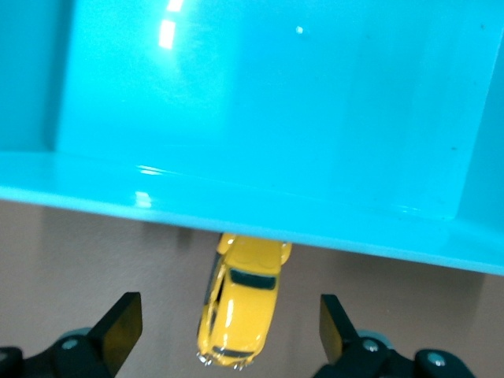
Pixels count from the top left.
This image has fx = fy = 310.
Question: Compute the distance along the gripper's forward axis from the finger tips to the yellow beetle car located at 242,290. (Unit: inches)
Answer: 0.9 in

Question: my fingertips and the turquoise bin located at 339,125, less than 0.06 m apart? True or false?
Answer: False

